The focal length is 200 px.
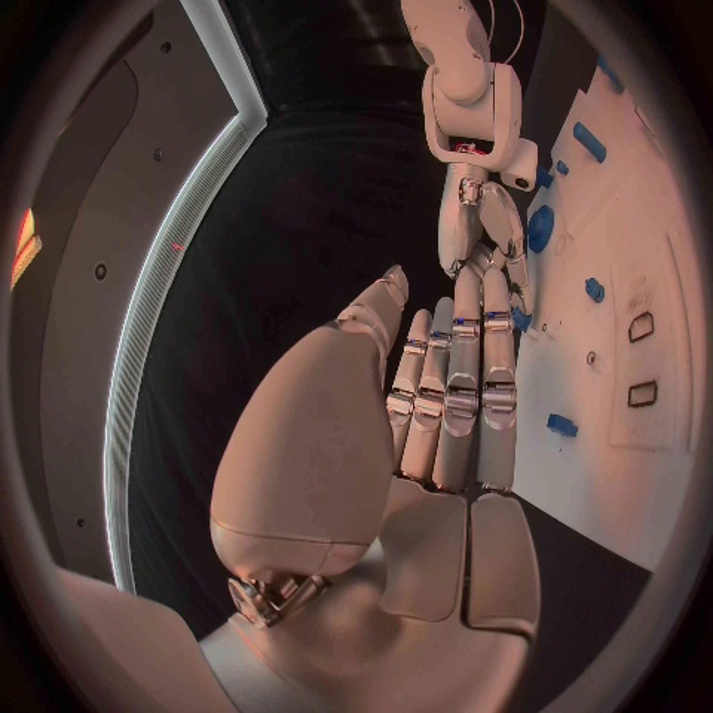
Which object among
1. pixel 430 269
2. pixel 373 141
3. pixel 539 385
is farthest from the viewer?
pixel 373 141

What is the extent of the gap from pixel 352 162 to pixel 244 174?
0.739 m

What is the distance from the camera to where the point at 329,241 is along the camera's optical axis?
2.272 feet

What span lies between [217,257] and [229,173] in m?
0.664

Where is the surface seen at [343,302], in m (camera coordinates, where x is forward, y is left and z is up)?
(0.640, 0.057, 0.142)

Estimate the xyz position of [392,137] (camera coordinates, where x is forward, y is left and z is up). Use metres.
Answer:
(0.751, -0.153, 0.860)

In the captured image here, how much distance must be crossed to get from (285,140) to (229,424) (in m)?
1.309

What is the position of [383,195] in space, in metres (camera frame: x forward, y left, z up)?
(0.688, -0.088, 0.507)

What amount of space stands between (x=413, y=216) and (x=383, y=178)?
212 millimetres

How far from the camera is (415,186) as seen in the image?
0.670 metres

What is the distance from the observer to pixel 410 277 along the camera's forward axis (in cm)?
61.4

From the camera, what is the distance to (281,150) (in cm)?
89.5

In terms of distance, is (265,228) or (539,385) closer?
(539,385)

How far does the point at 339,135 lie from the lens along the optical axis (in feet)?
2.691

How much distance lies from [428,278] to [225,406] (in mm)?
813

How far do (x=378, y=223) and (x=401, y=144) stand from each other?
432 millimetres

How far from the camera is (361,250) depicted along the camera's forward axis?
0.661 metres

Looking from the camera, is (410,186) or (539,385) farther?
(410,186)

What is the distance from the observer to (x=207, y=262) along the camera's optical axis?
32.40 inches

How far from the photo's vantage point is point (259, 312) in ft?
2.275

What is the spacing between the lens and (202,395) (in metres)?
0.678

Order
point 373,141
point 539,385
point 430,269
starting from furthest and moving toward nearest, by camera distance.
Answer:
point 373,141
point 430,269
point 539,385
